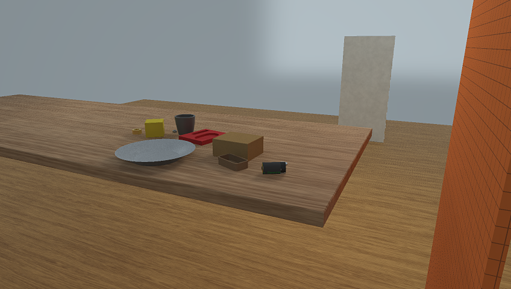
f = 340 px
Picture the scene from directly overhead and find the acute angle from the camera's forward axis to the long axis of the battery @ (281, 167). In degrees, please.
86°.

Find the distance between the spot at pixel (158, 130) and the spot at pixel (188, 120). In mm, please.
95 mm.

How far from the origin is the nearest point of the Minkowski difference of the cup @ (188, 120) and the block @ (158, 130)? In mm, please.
35 mm.

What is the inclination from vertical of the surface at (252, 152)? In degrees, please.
0°.

